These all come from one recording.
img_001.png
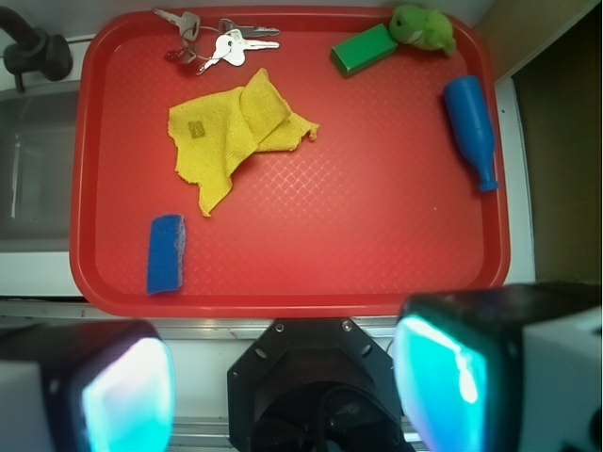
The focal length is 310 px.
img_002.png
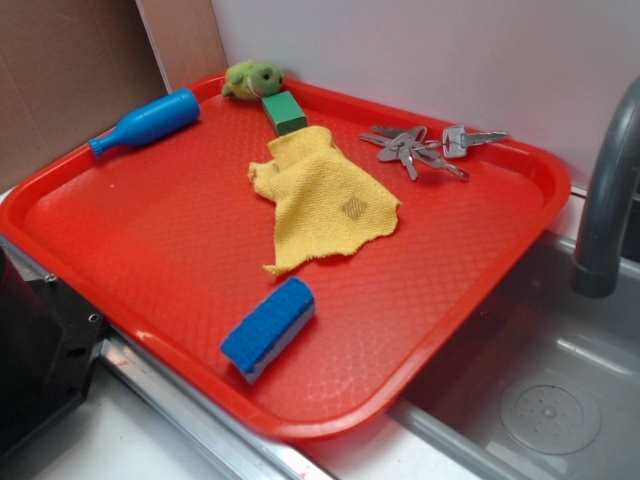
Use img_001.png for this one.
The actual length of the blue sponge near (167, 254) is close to 7.4 centimetres.
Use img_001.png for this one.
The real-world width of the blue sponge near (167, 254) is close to 3.3 centimetres.
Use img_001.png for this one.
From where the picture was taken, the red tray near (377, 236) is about 31.1 centimetres away.
